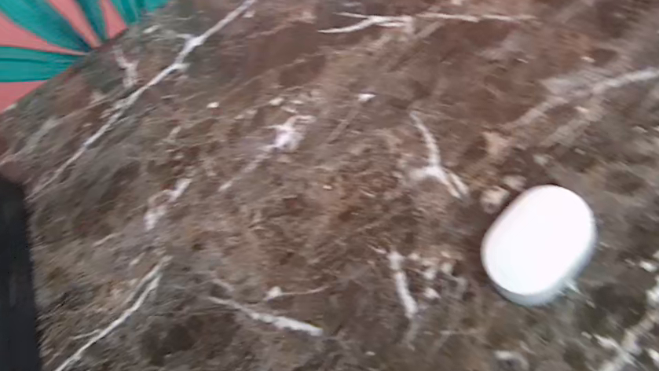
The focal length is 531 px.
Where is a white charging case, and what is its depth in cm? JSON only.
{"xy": [538, 243], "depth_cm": 26.2}
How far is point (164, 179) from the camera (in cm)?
41.3
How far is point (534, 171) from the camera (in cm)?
31.1
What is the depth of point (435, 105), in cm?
36.0
